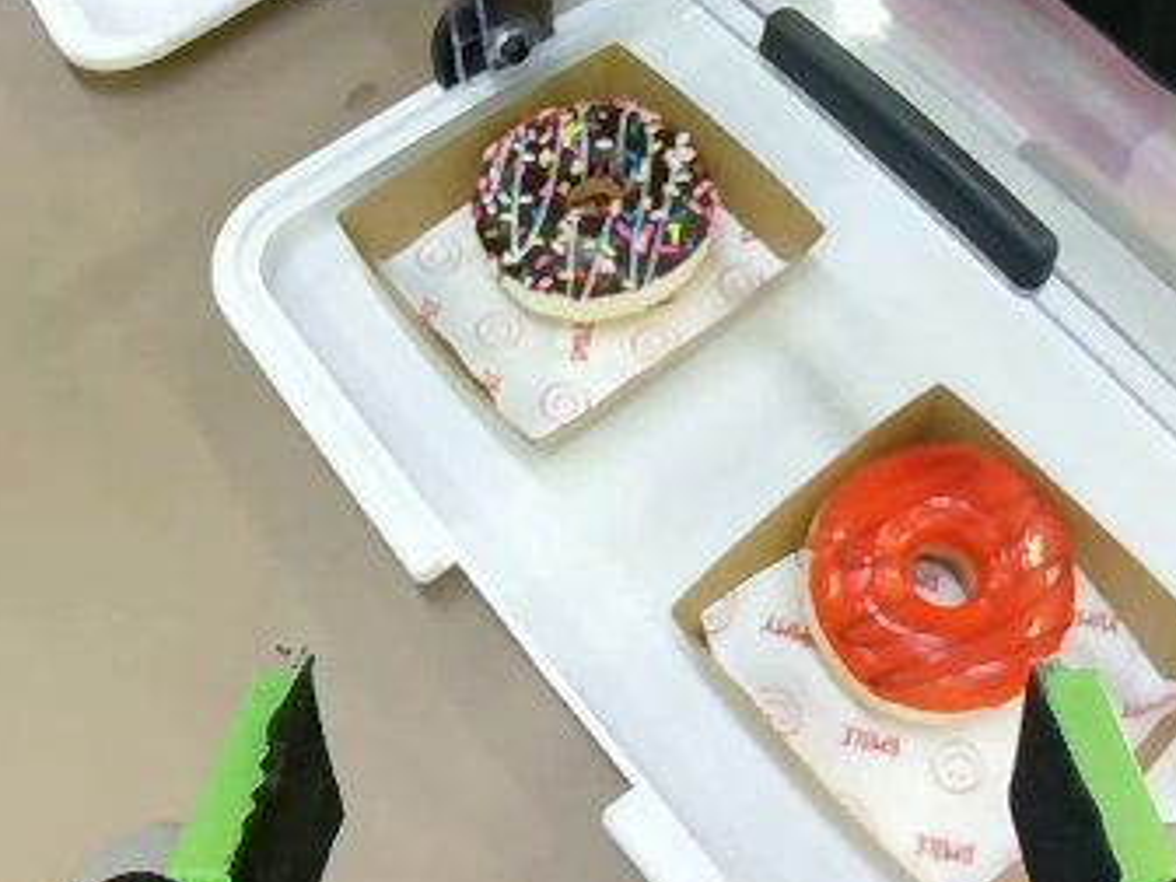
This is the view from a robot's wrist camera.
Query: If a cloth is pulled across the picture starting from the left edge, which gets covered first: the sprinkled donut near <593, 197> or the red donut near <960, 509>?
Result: the sprinkled donut
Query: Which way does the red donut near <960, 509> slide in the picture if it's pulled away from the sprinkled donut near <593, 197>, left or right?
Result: right
